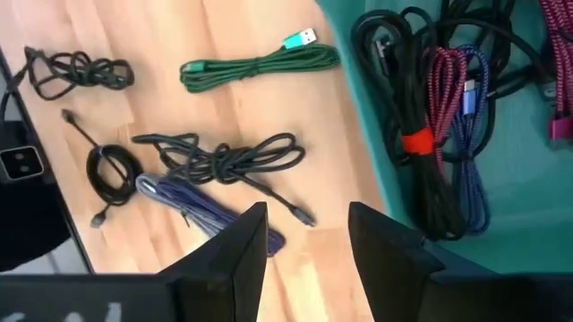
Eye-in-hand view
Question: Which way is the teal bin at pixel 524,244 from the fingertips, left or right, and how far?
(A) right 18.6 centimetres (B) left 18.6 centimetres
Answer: A

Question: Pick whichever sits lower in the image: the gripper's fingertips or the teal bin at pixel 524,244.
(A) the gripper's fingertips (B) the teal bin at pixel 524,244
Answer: B

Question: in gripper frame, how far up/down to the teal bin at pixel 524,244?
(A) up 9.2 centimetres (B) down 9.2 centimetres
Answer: B

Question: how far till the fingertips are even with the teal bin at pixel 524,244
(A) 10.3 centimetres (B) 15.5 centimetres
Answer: A

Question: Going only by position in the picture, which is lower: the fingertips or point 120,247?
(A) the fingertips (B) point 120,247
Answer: B

